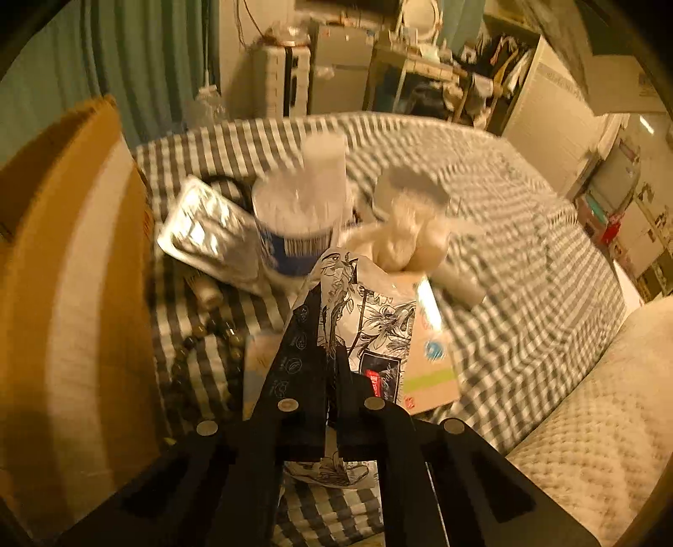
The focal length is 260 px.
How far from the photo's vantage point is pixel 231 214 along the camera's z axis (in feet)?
0.617

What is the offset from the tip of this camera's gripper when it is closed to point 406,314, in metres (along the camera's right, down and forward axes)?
(0.045, -0.021, 0.007)

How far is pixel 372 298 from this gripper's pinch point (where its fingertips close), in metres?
0.039

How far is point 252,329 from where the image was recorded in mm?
190

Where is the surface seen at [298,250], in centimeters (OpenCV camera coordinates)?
(-1.6, -2.3, 15.8)

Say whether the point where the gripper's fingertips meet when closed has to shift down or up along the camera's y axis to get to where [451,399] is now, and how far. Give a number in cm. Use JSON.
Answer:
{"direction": "down", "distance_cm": 4.1}

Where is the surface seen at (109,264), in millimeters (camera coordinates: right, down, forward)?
(-122, -14, 109)

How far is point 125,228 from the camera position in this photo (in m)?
0.136

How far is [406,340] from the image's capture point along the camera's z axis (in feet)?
0.443

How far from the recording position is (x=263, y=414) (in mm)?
72

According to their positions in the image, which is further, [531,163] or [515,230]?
[531,163]

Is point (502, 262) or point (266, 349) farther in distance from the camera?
point (502, 262)

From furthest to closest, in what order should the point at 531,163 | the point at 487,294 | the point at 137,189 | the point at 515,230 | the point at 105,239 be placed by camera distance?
1. the point at 531,163
2. the point at 515,230
3. the point at 487,294
4. the point at 137,189
5. the point at 105,239

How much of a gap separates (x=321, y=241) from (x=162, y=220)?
18.8 cm

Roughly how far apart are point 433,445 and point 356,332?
0.071 meters

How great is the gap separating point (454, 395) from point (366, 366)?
0.081 meters

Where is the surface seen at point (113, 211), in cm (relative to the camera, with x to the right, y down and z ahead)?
(-13.5, -4.9, 11.9)

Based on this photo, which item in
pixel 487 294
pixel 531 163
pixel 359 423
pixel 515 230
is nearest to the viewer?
pixel 359 423

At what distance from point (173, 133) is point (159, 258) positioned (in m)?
1.392

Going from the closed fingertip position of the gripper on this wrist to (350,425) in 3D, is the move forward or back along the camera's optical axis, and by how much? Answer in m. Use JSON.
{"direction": "back", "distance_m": 0.059}

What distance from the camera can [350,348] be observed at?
12.4 cm

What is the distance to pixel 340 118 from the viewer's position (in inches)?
13.02

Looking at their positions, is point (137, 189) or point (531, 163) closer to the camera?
point (137, 189)

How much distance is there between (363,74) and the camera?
1231 mm

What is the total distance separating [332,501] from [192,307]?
178 mm

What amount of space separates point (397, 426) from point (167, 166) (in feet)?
1.107

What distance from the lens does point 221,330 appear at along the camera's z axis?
0.609 ft
